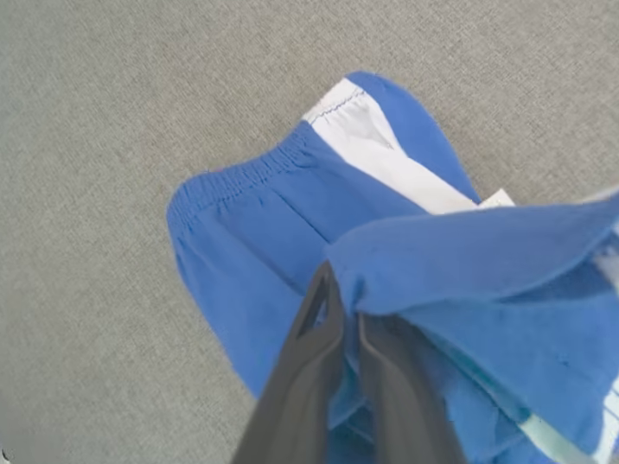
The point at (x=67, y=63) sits 25.2 cm from the camera.
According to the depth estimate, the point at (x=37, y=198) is 24.6 cm from the camera.
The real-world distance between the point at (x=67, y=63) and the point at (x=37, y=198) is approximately 8.0 cm.
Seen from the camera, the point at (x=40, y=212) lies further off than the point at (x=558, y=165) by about 5.7 cm.
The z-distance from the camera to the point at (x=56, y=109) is 25.0 cm.
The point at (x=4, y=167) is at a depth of 25.7 cm.
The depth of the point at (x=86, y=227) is 23.4 cm.
